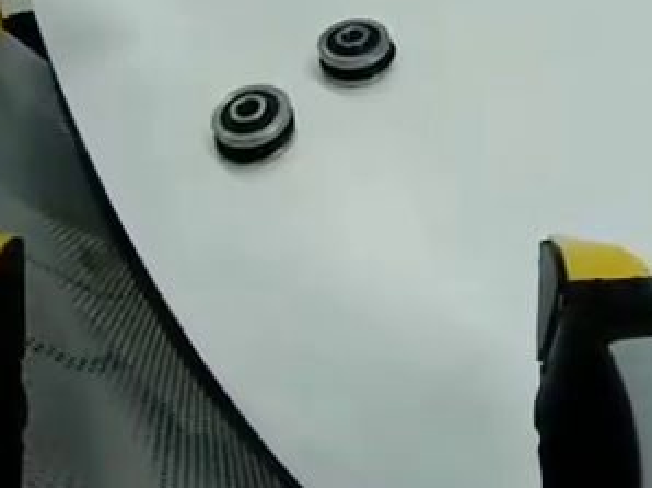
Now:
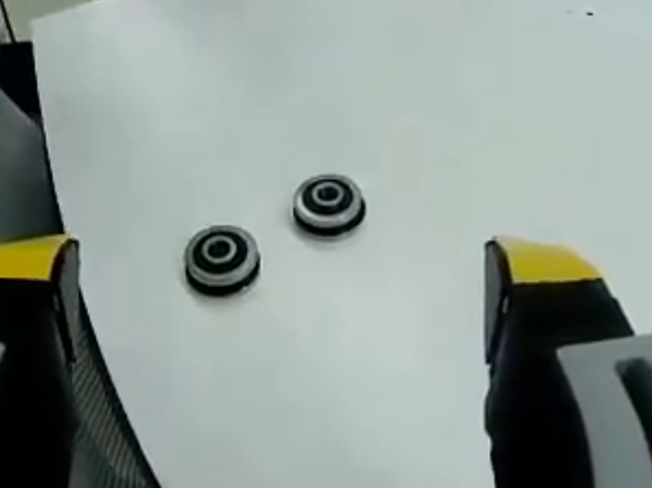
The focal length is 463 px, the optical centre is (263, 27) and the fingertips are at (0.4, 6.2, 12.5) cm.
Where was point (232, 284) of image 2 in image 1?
[265, 144]
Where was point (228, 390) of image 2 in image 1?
[279, 260]
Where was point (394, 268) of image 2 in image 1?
[433, 109]
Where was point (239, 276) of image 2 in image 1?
[272, 134]
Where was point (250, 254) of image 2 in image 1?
[282, 110]
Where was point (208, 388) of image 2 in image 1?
[257, 262]
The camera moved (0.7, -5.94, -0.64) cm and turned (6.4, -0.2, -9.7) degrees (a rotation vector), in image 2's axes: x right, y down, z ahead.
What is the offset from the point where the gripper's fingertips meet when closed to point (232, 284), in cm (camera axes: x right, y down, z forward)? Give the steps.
Same point in image 1: (265, 144)
Lens distortion: too large to triangulate
Depth ≈ 22.5 cm
Right of the camera ≈ -1.7 cm
Down from the camera ≈ 14.1 cm
From the fingertips = (right, down, depth) − fingertips = (-1.7, 14.1, 22.5) − (0.4, 6.2, 12.5) = (-2.1, 7.9, 10.0) cm
Would closing now pinch that exact spot? no
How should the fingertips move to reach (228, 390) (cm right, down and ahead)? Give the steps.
Same point in image 1: (279, 260)
Lens distortion: too large to triangulate
Depth ≈ 17.7 cm
Right of the camera ≈ -1.7 cm
Down from the camera ≈ 18.0 cm
From the fingertips = (right, down, depth) − fingertips = (-1.7, 18.0, 17.7) − (0.4, 6.2, 12.5) = (-2.1, 11.8, 5.2) cm
Would closing now pinch that exact spot? no
